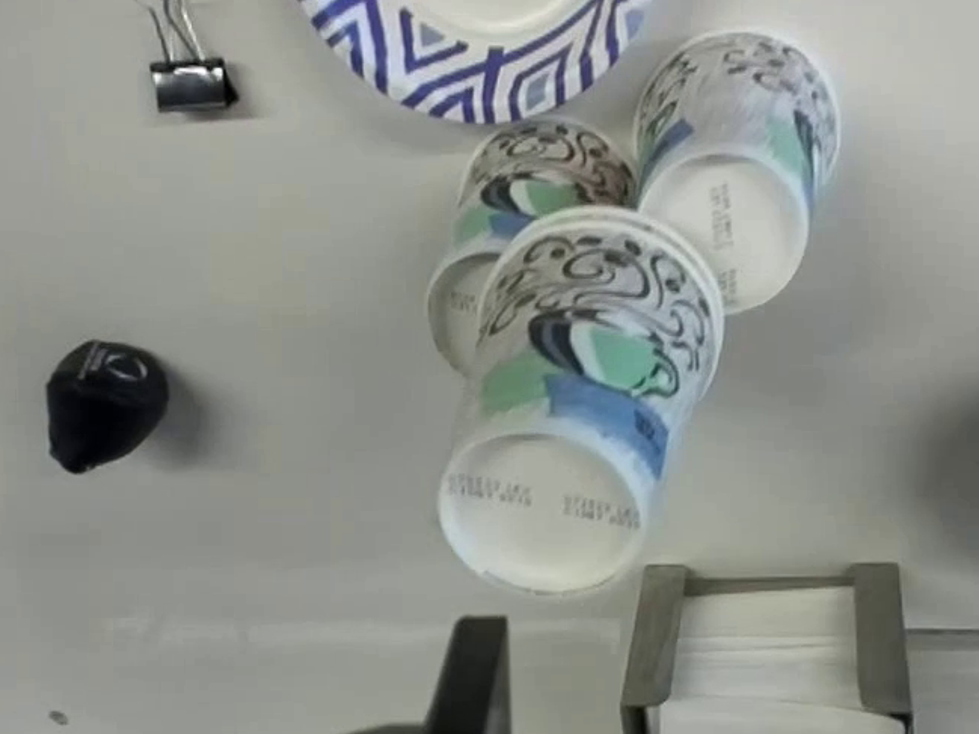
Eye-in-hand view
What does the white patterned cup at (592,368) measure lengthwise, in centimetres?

12.9 centimetres

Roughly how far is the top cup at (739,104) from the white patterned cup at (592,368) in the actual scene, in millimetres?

138 millimetres

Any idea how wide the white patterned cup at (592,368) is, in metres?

0.069 metres

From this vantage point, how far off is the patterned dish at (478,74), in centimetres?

45.6 centimetres

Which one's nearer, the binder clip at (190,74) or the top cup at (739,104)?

the top cup

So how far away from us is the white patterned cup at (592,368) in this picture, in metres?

0.323 metres

